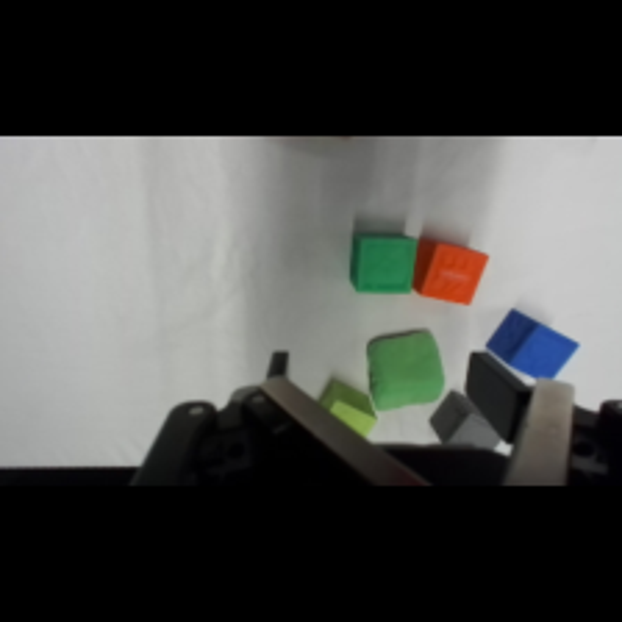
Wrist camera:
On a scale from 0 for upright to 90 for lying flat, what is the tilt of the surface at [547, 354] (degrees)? 86°
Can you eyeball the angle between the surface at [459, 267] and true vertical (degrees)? 88°
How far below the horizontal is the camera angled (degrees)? 72°
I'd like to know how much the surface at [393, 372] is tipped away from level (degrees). 43°
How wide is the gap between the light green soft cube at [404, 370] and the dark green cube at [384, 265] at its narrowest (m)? 0.07 m
